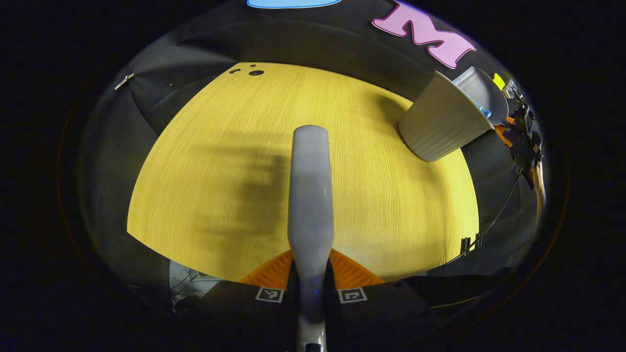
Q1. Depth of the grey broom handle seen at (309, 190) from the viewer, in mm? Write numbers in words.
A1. one hundred sixteen millimetres

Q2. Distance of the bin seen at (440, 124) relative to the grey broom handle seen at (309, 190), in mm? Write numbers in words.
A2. three hundred twenty-four millimetres

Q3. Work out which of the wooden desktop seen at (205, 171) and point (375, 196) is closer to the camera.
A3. the wooden desktop seen at (205, 171)

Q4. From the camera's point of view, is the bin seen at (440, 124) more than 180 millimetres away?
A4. yes

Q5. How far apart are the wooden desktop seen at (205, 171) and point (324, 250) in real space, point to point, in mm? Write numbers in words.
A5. two hundred forty-three millimetres

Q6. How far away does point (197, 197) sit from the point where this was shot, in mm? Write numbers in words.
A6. two hundred five millimetres

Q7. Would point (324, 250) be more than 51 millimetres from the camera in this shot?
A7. yes

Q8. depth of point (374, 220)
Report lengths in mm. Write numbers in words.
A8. two hundred fifty-six millimetres

